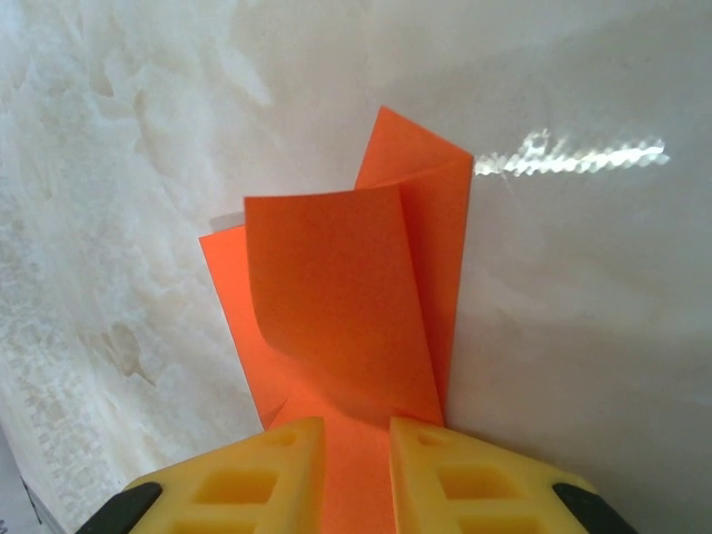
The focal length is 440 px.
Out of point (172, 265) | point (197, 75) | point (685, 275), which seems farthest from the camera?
point (172, 265)

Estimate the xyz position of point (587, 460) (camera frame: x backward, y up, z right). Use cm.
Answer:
(-6.9, -3.0, 3.7)

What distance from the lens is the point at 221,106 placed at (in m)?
0.099

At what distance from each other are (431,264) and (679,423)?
0.042m

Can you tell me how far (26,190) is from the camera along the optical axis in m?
0.207

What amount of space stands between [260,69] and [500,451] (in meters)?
0.085

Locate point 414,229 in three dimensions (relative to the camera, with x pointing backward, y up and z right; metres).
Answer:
(-0.076, 0.007, 0.010)

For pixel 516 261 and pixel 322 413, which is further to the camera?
pixel 322 413

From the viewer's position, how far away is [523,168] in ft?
0.205

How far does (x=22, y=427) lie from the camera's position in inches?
17.11

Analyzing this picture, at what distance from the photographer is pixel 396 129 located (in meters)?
0.073

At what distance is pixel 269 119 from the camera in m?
0.091

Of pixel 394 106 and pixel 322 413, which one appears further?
pixel 322 413

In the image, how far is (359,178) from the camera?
8.1 centimetres

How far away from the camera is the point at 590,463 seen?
0.069 meters

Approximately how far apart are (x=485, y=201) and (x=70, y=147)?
0.523 feet

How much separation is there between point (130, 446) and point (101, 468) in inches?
3.22

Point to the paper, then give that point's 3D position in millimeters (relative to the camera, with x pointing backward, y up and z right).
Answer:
(334,289), at (-80, -3, -4)
